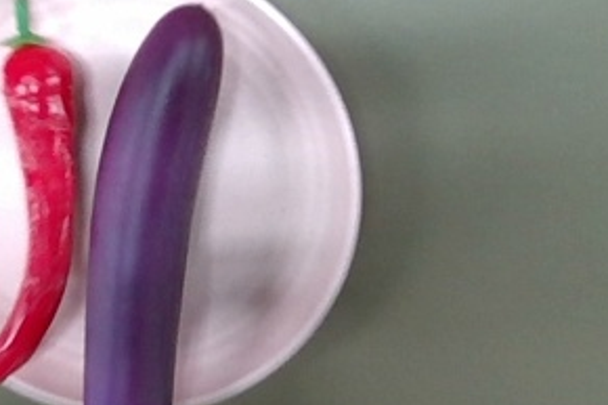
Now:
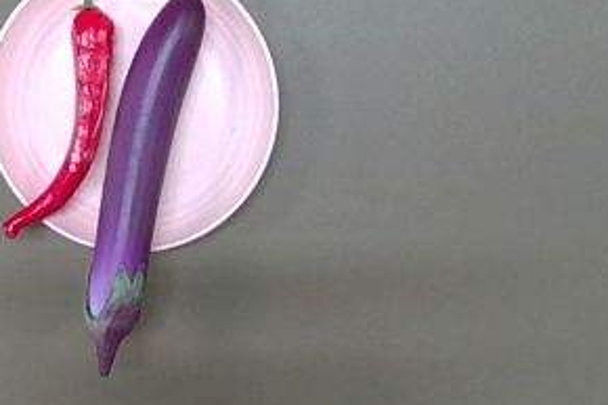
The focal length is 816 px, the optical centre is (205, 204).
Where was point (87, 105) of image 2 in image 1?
[43, 207]
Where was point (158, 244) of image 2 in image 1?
[183, 401]
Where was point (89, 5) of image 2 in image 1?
[26, 37]
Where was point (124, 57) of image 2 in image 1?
[96, 118]
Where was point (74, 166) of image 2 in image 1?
[34, 305]
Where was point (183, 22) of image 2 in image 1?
[184, 58]
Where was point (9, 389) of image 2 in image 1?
out of view
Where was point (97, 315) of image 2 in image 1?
out of view
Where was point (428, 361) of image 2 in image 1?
out of view
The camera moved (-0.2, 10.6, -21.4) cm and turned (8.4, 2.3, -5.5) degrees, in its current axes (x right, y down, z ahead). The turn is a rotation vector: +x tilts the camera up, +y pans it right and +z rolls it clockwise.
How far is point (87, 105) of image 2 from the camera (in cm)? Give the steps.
Same point in image 1: (43, 207)
Lens distortion: small
Corrected for the turn = (43, 207) rotated by (-8.4, -2.3, 5.5) degrees = (2, 310)
Disparity in y = 310 - 105 = 205 px
Pixels from centre = 310 - 204 = 106 px
Depth = (focal length * move down - pixels from centre * move ahead) / disparity = (816 * 10.6 - 106 * (-21.4)) / 205 = (8649.6 - (-2268.4)) / 205 = 10918 / 205 = 53.3 cm
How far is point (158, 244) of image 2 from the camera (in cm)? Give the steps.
Same point in image 1: (183, 401)
Lens distortion: small
Corrected for the turn = (183, 401) rotated by (-8.4, -2.3, 5.5) degrees = (123, 529)
Disparity in y = 529 - 244 = 285 px
Pixels from centre = 529 - 204 = 325 px
Depth = (focal length * move down - pixels from centre * move ahead) / disparity = (816 * 10.6 - 325 * (-21.4)) / 285 = (8649.6 - (-6955)) / 285 = 15604.6 / 285 = 54.8 cm
